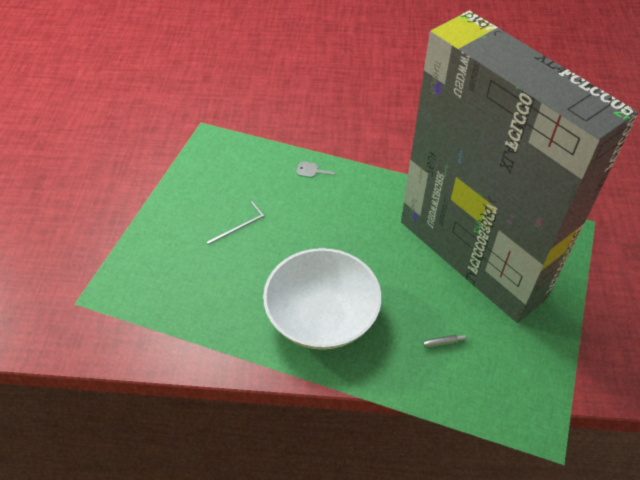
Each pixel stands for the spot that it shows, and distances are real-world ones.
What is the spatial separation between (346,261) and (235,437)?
0.856 m

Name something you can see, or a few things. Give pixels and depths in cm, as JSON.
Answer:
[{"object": "hex key", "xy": [240, 226], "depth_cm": 85.2}, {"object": "box", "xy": [506, 160], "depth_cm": 64.3}]

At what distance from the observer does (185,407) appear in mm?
1537

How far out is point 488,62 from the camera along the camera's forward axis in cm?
60.5

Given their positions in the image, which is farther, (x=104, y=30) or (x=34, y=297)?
(x=104, y=30)

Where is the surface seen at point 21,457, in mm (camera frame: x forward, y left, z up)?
(1463, 656, -478)

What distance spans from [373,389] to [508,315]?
0.186 m

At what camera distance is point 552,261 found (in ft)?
2.270

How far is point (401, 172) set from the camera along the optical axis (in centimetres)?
91.8

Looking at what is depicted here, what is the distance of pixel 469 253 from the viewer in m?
0.772

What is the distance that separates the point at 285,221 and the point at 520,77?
370 mm

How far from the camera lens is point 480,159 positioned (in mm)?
673

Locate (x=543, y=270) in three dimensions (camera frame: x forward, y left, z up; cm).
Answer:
(69.1, -23.2, -3.2)

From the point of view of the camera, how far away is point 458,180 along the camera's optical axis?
2.359ft

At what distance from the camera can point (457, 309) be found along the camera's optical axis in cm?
77.9

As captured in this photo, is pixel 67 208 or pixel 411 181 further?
pixel 67 208

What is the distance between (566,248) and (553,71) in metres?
0.194

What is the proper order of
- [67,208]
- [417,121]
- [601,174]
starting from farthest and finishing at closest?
[67,208]
[417,121]
[601,174]
